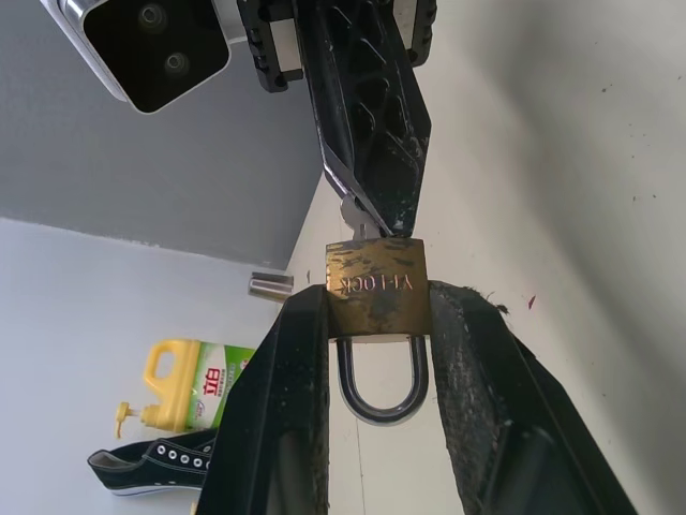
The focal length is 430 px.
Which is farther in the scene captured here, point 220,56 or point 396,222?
point 220,56

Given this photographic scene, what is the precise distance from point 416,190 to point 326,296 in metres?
0.035

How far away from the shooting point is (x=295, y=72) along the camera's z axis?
5.79 inches

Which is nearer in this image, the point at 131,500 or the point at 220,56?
the point at 220,56

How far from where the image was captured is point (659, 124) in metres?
0.138

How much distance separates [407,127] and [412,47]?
0.051 m

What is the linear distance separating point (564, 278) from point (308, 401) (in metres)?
0.142

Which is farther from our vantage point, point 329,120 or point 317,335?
point 329,120

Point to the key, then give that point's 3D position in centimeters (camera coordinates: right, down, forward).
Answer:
(359, 222), at (0.4, -1.0, 11.3)

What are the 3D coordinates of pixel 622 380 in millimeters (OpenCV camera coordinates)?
(90, 39, 134)

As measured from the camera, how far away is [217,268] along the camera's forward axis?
0.864 m

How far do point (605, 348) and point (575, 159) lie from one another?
0.078 metres

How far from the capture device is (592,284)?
154mm

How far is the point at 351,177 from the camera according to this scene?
105mm

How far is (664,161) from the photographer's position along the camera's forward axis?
0.135 meters

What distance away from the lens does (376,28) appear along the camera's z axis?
11.1cm

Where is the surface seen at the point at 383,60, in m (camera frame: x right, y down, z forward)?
(0.010, -0.052, 0.109)

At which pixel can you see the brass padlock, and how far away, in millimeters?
(375, 283), 96 millimeters

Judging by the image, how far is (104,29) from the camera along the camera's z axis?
120 mm
